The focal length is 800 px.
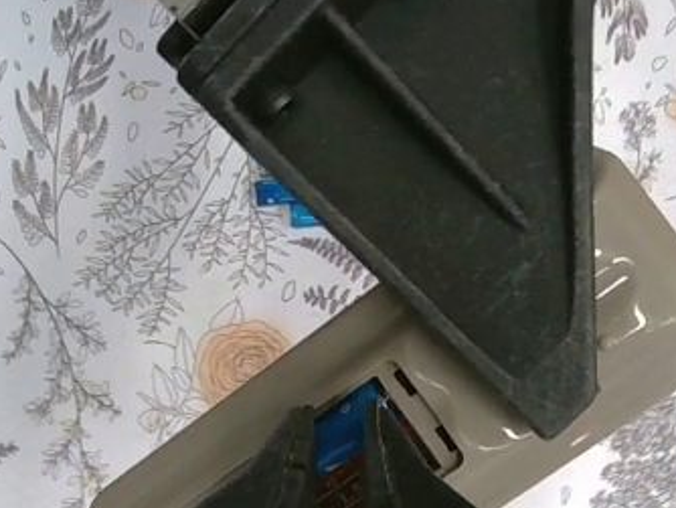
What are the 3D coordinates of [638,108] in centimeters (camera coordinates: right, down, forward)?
(13.3, -6.4, 35.7)

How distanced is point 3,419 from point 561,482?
0.222 m

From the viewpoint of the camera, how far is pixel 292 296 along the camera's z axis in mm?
320

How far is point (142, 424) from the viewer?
303mm

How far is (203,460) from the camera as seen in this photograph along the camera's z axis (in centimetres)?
15.3

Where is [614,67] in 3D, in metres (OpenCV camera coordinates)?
(0.123, -0.082, 0.360)

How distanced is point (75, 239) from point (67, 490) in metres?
0.097

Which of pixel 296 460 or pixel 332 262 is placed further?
pixel 332 262

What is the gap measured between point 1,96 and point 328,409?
0.238 m

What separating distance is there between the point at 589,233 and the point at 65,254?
0.234 metres

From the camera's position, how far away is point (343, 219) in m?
0.131

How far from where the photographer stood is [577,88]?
0.128 metres

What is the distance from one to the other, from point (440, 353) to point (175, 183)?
0.670ft

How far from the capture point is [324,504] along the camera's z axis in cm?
14.8

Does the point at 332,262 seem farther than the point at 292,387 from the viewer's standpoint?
Yes

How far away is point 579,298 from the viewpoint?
0.131 m

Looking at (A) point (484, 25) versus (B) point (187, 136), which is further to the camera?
(B) point (187, 136)

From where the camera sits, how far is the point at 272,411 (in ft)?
0.494

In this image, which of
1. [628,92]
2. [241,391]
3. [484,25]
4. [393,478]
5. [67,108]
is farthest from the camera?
[628,92]

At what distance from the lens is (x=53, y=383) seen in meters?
0.302

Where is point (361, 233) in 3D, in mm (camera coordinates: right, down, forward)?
(4, -3, 133)

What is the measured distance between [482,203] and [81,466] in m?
0.222

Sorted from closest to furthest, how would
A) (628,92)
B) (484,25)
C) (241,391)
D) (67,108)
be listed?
(484,25), (241,391), (67,108), (628,92)
